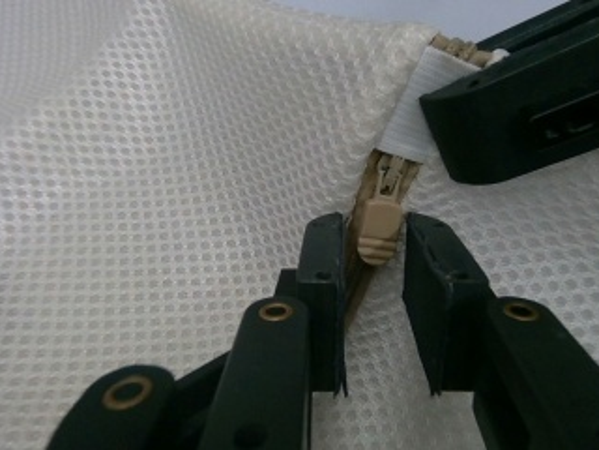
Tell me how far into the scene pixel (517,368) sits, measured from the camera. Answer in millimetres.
Pixel (517,368) has a depth from the camera of 50 mm.
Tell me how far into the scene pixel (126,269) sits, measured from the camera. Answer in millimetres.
Pixel (126,269) has a depth from the camera of 124 mm.
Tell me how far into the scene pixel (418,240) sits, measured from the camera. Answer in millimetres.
Pixel (418,240) has a depth from the camera of 81 mm.
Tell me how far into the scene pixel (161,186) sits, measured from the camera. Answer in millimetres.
Pixel (161,186) has a depth from the camera of 138 mm.
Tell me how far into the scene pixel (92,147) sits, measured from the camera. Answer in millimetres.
Pixel (92,147) has a depth from the camera of 143 mm.
